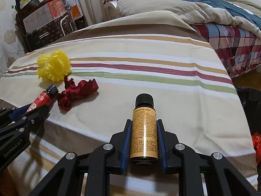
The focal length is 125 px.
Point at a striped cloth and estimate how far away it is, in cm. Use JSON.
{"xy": [144, 59], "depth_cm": 20.5}
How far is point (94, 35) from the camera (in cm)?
29.0
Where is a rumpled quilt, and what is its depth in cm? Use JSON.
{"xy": [185, 9], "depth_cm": 32.9}
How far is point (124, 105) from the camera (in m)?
0.15
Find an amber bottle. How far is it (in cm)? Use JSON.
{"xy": [144, 138], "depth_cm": 9.5}
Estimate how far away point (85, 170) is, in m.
0.06
